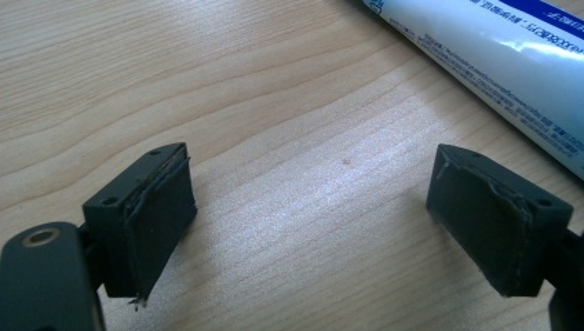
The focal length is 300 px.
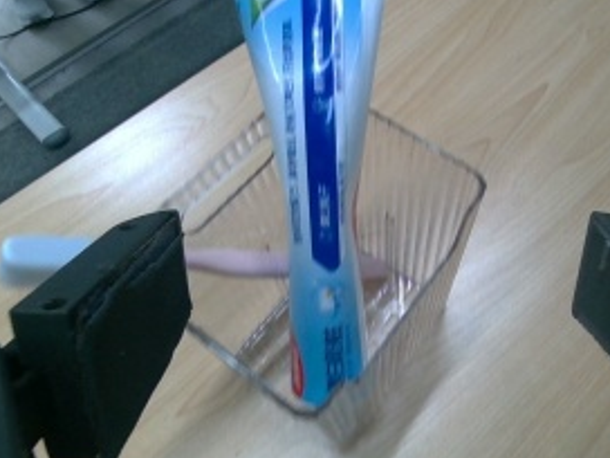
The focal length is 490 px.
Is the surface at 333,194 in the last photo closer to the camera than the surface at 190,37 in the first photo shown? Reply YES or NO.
NO
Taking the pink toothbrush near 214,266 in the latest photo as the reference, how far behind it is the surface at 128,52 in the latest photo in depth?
127.9 cm
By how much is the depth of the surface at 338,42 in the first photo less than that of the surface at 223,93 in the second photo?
25.2 cm
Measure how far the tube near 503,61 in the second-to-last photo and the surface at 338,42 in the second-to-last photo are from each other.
6.6 cm
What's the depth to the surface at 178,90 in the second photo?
39.8 cm
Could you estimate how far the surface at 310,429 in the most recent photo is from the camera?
24.0 cm
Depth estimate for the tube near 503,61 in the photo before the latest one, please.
10.5 cm
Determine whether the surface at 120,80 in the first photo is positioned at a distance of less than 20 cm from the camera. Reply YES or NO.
YES
